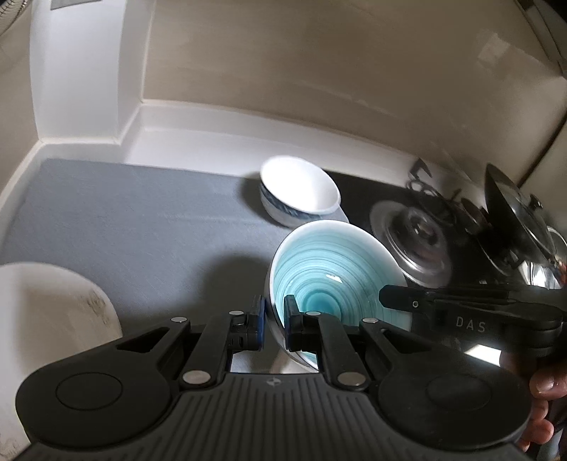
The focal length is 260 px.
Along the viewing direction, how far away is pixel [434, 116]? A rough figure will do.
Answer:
I'd estimate 550mm.
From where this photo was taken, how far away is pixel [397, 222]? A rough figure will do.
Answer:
Approximately 449mm.
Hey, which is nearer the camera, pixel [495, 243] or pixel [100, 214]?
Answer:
Pixel [100, 214] is closer.
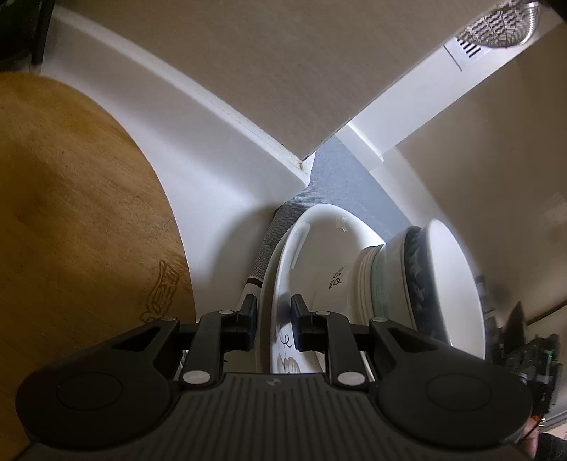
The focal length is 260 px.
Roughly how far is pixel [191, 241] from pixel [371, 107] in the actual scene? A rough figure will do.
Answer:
It comes to 343mm.
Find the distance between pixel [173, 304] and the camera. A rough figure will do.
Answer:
Approximately 127mm.
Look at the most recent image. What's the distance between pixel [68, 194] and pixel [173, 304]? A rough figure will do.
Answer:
The distance is about 86mm.
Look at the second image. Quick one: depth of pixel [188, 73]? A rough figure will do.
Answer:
164mm from the camera.
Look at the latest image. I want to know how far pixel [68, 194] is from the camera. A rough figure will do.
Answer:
Depth: 108mm.
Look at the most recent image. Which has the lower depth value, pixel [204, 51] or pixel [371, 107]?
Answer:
Looks like pixel [204, 51].
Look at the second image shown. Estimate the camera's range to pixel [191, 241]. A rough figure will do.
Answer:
Looks like 168mm.
